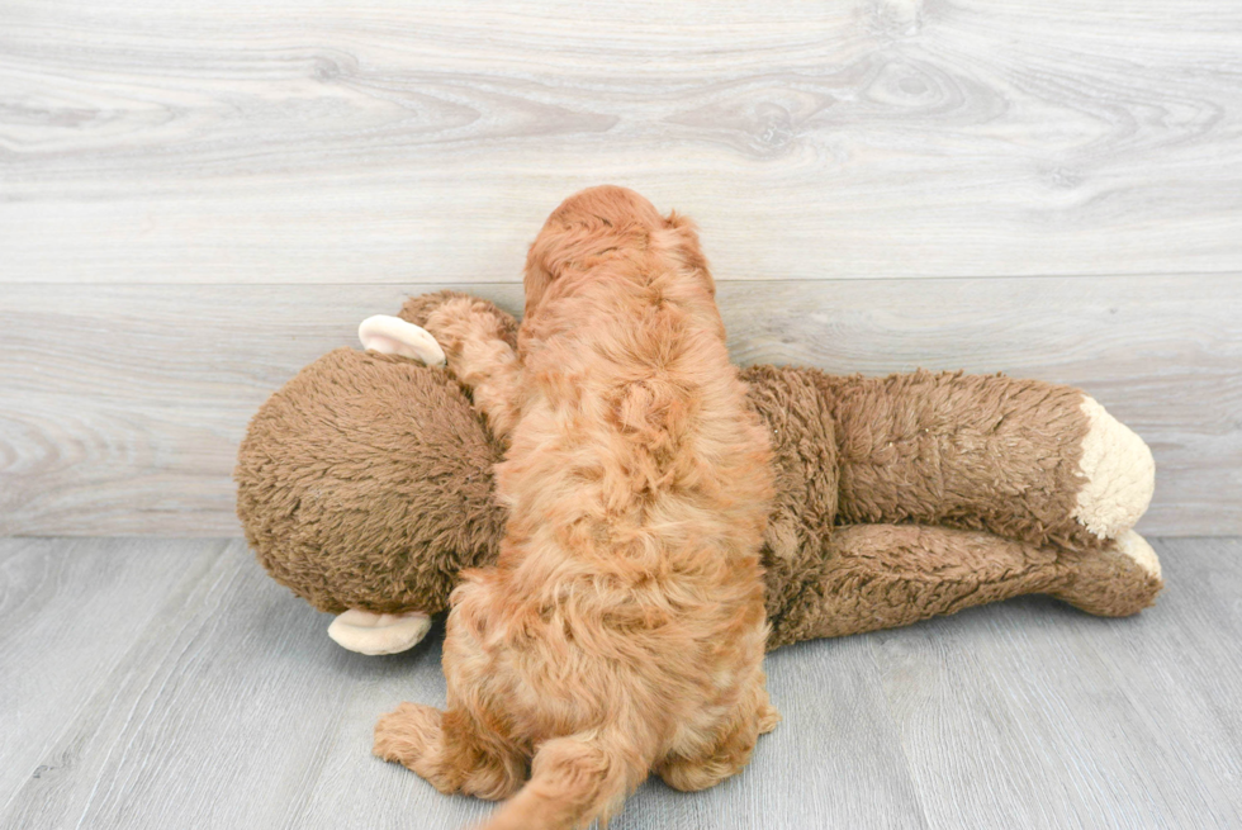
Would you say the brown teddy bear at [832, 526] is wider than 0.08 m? yes
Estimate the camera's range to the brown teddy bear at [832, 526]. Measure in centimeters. 62.2 cm
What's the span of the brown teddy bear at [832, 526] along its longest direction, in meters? 0.480 m
